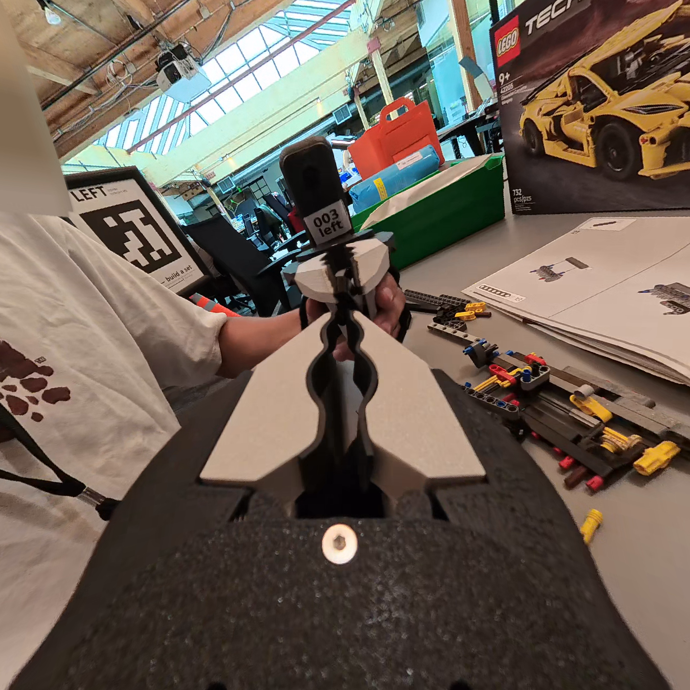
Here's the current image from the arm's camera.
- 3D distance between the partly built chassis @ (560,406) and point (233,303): 393.9 centimeters
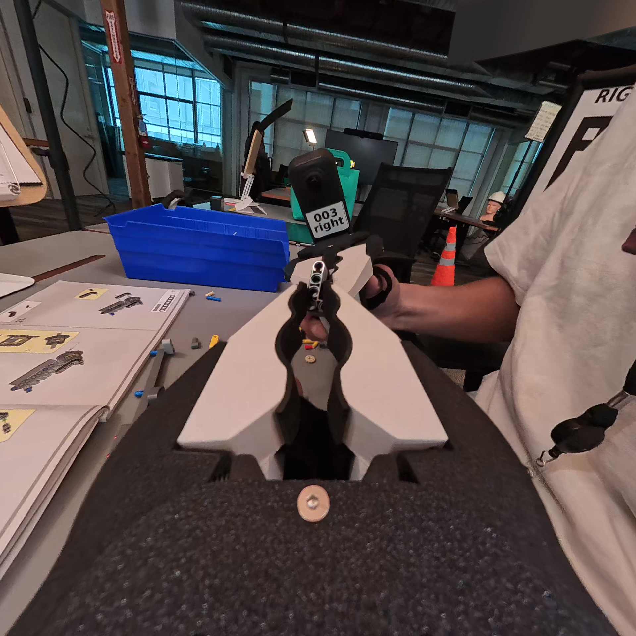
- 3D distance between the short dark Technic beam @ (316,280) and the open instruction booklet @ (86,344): 30.5 centimeters
